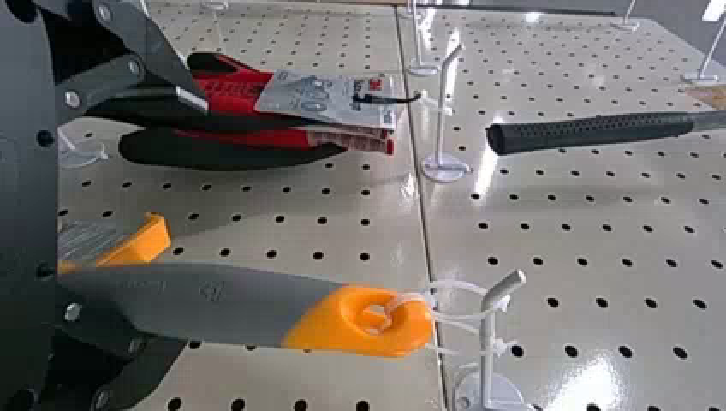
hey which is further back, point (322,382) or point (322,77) point (322,77)
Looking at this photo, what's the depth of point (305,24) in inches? around 19.8 in
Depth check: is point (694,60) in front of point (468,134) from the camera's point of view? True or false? false
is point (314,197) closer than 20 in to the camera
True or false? true
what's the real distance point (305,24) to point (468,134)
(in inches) around 12.0 in
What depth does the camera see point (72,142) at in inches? around 11.7 in
